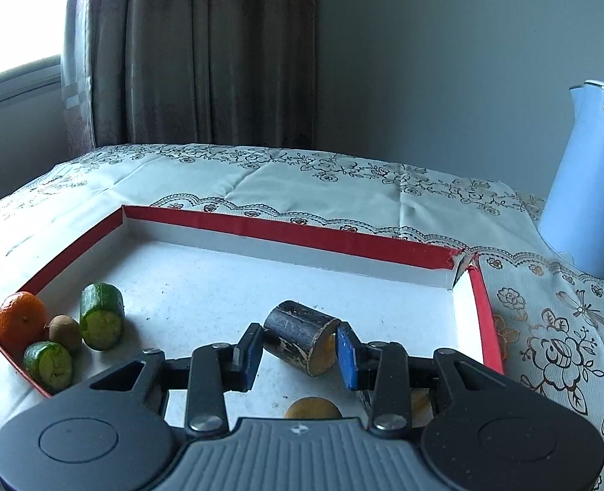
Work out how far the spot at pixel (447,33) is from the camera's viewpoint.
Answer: roughly 778 mm
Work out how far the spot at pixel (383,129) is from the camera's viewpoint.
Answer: roughly 1061 mm
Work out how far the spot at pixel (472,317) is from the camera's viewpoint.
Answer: roughly 182 mm
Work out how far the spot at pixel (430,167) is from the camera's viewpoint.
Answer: roughly 1019 mm
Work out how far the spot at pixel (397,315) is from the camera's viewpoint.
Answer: roughly 209 mm
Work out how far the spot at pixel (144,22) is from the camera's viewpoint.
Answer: roughly 560 mm
